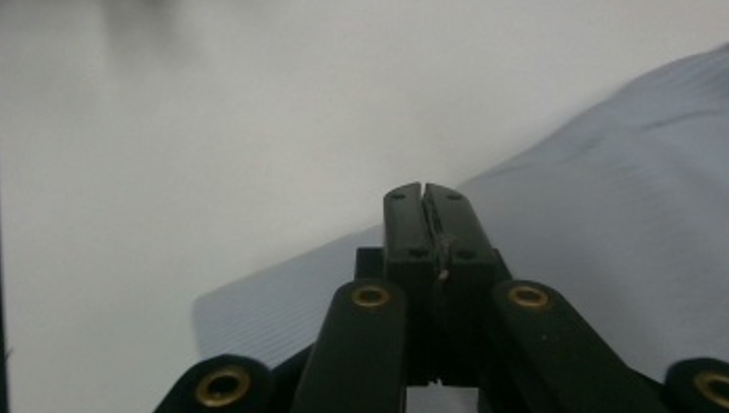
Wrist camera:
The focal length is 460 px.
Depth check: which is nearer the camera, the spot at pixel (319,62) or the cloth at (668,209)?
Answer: the cloth at (668,209)
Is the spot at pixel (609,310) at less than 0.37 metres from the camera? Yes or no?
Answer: yes
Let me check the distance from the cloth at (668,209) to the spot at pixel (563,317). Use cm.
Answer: 14.6 centimetres
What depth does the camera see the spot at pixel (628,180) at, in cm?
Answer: 18.9 centimetres
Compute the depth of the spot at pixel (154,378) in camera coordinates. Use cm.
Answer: 17.9 centimetres
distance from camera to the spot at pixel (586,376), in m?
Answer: 0.057 metres
